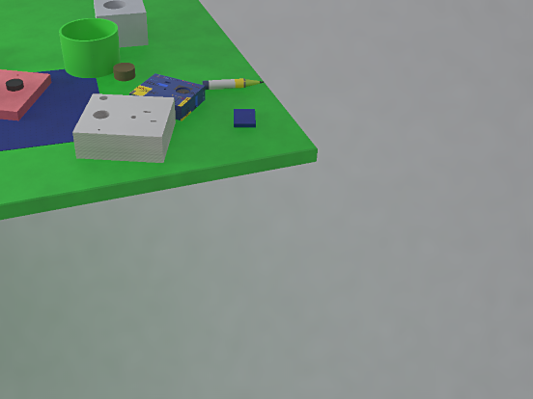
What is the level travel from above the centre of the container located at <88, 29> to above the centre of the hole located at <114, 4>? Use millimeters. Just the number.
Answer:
148
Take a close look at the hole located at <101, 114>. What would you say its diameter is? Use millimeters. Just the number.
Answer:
28
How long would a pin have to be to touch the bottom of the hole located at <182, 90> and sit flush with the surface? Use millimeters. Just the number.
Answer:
4
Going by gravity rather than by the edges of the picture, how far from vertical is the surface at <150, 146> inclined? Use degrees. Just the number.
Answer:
0
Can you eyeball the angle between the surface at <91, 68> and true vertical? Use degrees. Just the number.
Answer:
1
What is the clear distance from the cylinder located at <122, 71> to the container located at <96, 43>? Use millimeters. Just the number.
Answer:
6
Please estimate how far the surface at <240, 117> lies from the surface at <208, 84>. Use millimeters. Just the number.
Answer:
127
